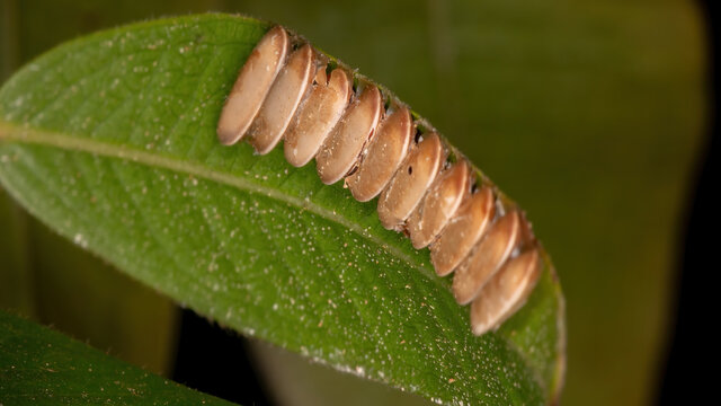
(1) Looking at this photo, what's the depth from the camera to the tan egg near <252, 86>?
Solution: 2.0 in.
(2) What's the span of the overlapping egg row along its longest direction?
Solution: 0.6 in.
